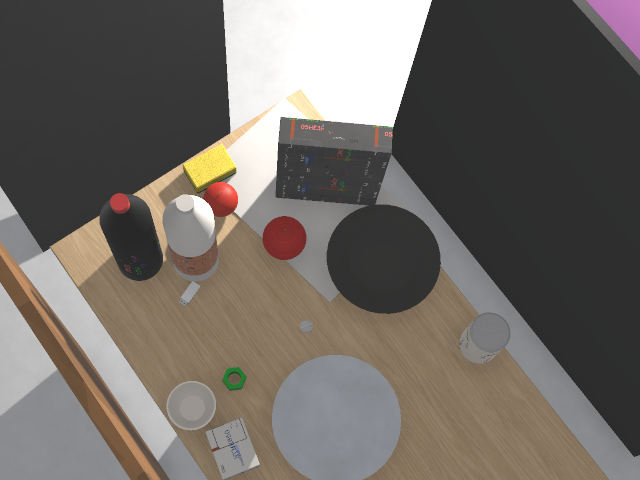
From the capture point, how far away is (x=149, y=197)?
1.969 metres

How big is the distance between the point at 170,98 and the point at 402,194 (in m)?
0.756

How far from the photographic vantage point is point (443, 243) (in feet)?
9.207

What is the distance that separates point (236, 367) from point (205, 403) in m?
0.087

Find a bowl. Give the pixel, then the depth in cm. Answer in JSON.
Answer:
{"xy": [191, 405], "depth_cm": 184.0}

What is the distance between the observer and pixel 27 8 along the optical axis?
5.862 feet

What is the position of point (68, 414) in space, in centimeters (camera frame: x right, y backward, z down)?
(-65.2, -259.3, 45.2)

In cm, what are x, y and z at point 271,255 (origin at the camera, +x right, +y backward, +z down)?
(-9.2, -190.6, 3.0)

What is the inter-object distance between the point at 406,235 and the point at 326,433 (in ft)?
1.369

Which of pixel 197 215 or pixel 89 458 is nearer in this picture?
pixel 197 215

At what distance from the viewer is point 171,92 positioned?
2.417m

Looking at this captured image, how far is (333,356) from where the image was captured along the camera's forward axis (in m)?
1.868

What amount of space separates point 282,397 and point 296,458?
11.3cm

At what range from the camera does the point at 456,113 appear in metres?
2.365

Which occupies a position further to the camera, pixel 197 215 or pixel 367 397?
pixel 367 397

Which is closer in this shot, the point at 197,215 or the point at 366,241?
the point at 197,215

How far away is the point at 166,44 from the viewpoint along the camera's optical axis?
220.8 centimetres

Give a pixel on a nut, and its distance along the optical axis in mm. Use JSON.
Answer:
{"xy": [229, 373], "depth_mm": 1847}

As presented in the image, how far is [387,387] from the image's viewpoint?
6.093 feet
